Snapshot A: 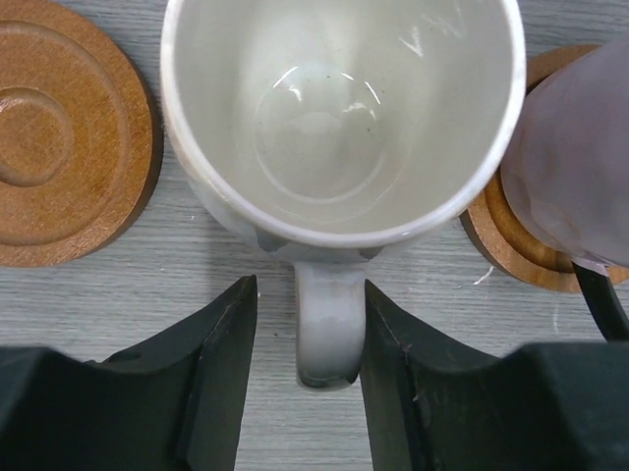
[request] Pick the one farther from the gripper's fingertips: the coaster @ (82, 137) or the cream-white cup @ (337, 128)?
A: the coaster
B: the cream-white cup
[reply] A
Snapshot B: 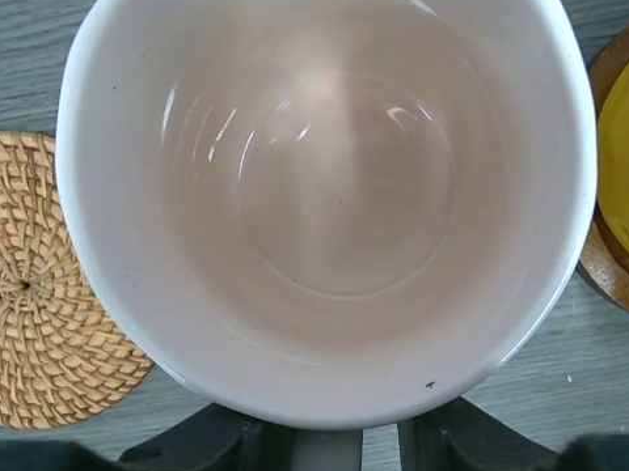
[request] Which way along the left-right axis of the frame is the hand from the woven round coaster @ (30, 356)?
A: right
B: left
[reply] A
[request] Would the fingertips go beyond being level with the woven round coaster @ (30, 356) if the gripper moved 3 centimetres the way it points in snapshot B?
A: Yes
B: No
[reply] A
